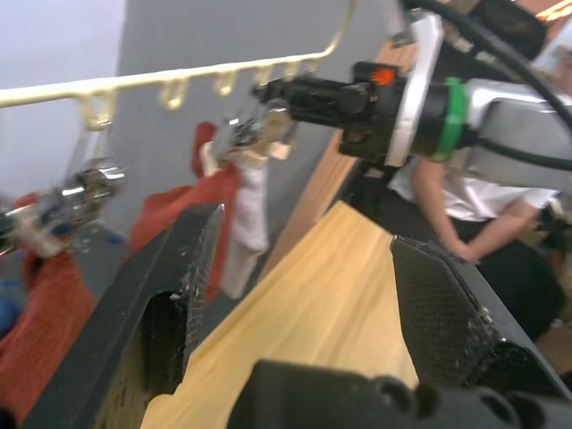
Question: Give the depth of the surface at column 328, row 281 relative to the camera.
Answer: 47.1 cm

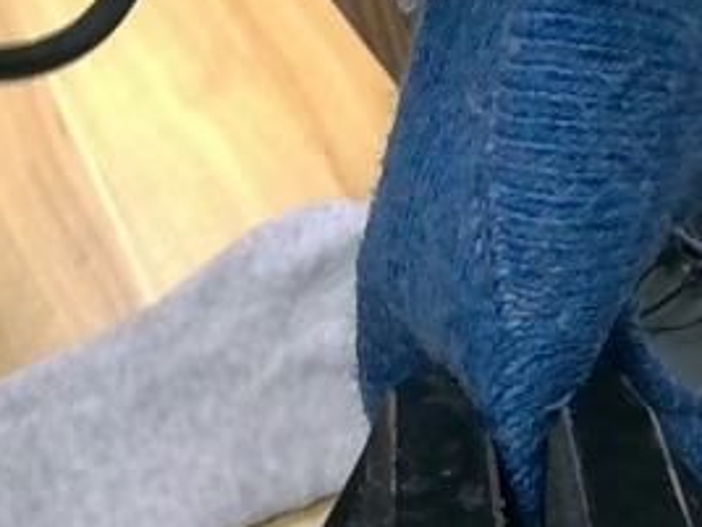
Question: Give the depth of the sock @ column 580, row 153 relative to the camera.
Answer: 8.3 cm

